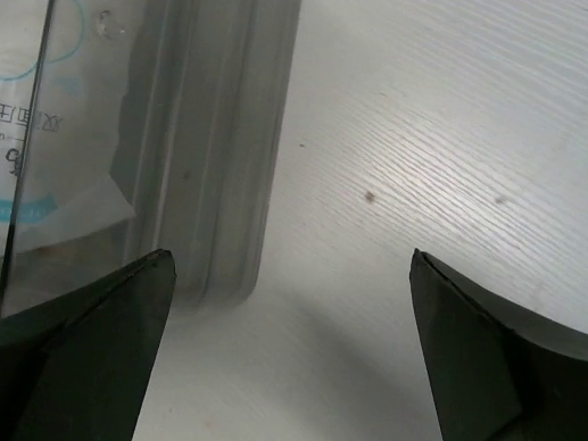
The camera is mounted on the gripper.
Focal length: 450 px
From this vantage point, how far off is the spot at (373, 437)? 0.260 metres
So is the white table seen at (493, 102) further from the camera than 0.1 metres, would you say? yep
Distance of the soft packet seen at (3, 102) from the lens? 0.154 metres
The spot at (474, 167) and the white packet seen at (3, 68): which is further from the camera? the spot at (474, 167)
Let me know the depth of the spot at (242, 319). 0.293 metres
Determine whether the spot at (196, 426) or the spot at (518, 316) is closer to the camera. the spot at (518, 316)
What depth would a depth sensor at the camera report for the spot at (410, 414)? 0.254 metres
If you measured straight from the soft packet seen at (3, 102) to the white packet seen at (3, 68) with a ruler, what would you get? 0.011 metres
